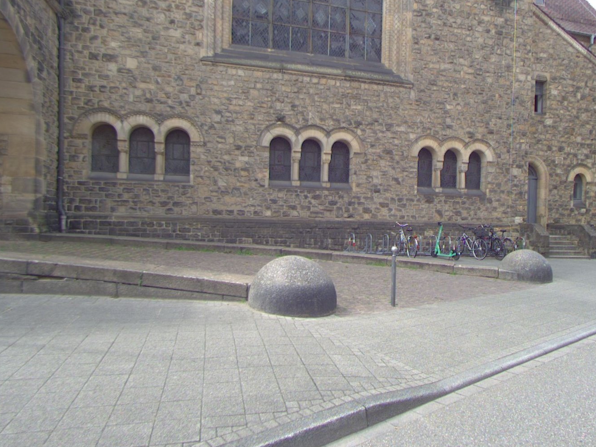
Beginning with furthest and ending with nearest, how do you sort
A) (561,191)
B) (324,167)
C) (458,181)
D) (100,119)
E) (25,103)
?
1. (561,191)
2. (458,181)
3. (324,167)
4. (100,119)
5. (25,103)

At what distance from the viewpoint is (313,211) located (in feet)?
48.9

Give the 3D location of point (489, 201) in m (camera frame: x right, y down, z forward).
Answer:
(7.16, -0.78, 16.14)

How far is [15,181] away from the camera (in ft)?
38.4

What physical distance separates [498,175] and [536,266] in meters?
6.85

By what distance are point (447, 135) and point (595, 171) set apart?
7.81 meters

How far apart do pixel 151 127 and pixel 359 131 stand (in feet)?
21.8

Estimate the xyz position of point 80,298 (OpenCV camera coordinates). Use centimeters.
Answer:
(-304, 102, 657)

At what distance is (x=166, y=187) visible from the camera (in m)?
14.0

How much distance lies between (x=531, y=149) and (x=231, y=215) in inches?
489

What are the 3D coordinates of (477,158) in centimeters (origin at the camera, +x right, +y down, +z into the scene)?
(692, -239, 1666)

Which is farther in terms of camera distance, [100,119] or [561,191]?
[561,191]

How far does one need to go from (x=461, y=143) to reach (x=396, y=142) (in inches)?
101

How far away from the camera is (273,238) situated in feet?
47.8

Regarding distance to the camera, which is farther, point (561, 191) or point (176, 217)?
point (561, 191)

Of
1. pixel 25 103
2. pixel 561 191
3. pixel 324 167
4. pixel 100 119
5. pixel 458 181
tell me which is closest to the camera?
pixel 25 103

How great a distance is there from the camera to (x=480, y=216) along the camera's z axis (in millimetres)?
16071

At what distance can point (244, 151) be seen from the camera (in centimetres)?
1438

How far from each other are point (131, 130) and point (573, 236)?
16.3 m

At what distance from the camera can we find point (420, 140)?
15.6 m

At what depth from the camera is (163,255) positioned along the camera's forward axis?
10.6 meters

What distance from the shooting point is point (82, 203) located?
44.7 ft

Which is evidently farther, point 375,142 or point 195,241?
point 375,142
